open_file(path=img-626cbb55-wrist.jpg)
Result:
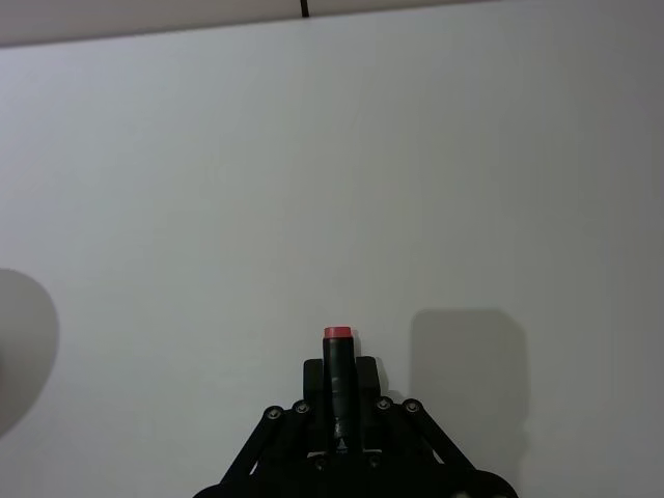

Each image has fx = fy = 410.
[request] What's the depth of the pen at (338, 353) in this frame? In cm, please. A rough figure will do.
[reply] 15cm.
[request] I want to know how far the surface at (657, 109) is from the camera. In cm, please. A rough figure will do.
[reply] 21cm.
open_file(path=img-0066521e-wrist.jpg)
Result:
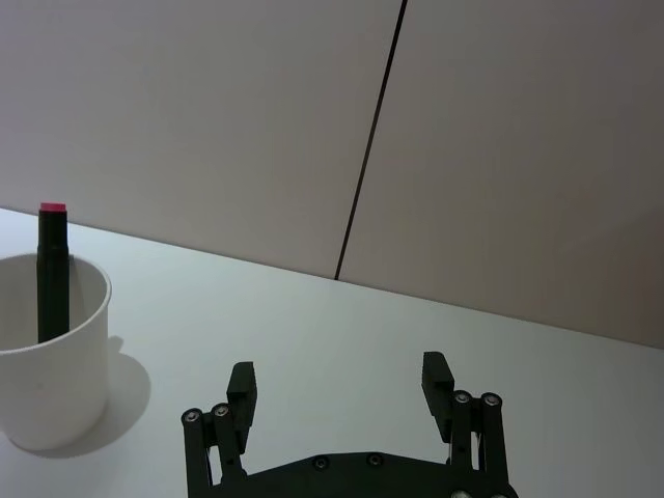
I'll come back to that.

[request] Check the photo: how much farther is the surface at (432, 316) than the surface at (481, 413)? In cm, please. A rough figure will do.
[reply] My estimate is 30cm.
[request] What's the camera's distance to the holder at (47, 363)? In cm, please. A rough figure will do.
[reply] Somewhere near 21cm.
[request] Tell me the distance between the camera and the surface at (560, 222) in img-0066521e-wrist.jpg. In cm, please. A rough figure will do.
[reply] It's roughly 39cm from the lens.
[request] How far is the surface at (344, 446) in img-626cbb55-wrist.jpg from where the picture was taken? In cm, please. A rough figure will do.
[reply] 14cm from the camera.
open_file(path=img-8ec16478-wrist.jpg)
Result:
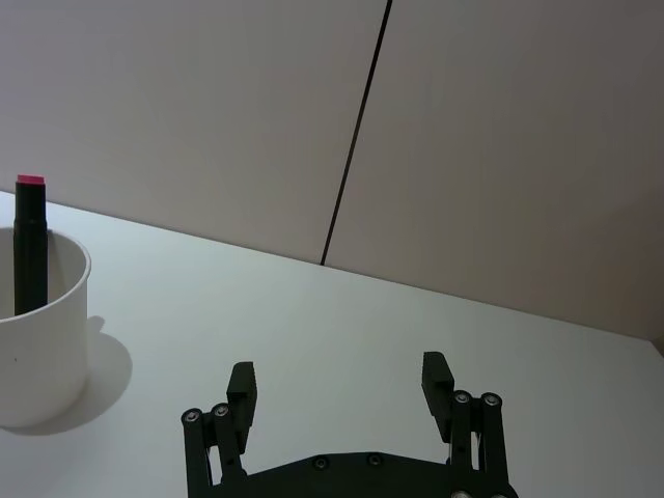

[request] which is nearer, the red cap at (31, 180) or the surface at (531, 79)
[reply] The red cap at (31, 180) is the nearer one.
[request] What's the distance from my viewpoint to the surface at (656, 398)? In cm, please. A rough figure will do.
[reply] Depth: 41cm.
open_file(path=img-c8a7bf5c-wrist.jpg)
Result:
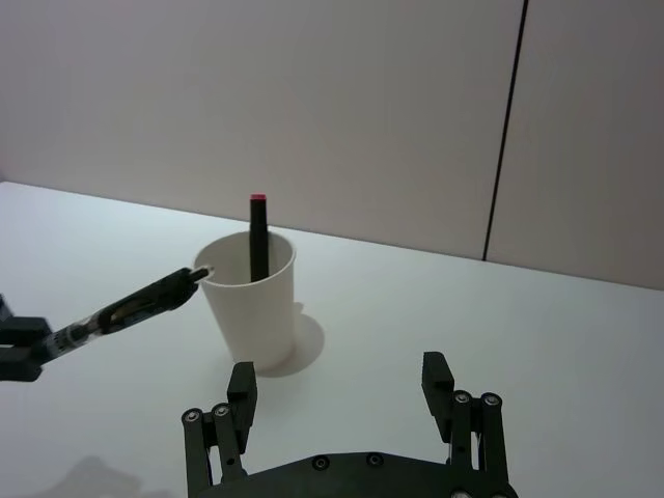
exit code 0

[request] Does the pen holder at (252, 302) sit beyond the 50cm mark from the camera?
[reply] no
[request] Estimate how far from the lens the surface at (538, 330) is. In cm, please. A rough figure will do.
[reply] Close to 39cm.
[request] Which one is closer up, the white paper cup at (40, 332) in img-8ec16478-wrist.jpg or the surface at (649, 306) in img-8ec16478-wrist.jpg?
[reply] The white paper cup at (40, 332) in img-8ec16478-wrist.jpg is closer.
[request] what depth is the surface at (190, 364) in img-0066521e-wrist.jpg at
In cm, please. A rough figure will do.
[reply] The camera is 34cm from the surface at (190, 364) in img-0066521e-wrist.jpg.
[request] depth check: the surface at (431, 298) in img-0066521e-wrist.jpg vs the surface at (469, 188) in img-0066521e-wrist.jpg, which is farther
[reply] The surface at (431, 298) in img-0066521e-wrist.jpg, I'd say.
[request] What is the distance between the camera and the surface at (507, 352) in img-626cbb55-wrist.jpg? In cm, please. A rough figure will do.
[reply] About 18cm from the camera.
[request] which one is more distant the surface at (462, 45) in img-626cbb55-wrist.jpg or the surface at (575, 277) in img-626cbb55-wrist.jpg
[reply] The surface at (462, 45) in img-626cbb55-wrist.jpg.
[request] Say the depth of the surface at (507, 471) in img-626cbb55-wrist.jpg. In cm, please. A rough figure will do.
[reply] Its depth is about 16cm.
